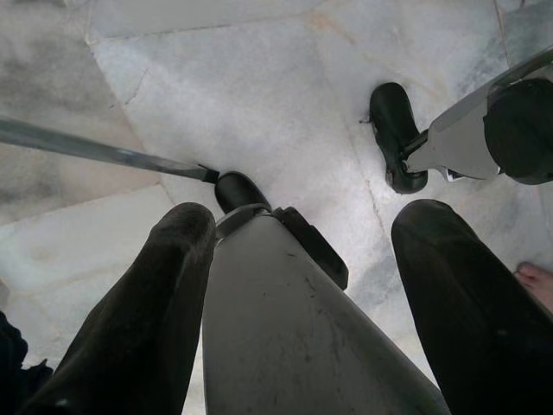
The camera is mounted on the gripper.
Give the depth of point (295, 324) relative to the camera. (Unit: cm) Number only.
10.5
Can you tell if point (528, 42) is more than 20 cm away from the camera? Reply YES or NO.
YES
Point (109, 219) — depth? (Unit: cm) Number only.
56.2
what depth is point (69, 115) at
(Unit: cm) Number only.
51.7
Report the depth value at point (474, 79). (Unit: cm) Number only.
58.6
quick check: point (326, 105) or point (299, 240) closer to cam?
point (299, 240)
